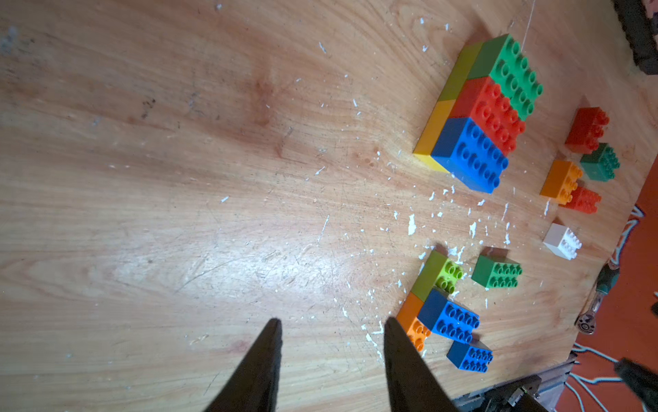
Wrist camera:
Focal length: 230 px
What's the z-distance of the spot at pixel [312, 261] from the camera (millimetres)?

about 186 mm

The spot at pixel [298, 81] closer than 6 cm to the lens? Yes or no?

no

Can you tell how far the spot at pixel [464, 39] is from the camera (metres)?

about 0.20 m

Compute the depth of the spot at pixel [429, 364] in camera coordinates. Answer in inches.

about 12 in

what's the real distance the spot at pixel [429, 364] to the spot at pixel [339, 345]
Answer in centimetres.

about 16 cm

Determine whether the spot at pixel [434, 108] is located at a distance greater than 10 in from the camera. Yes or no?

no

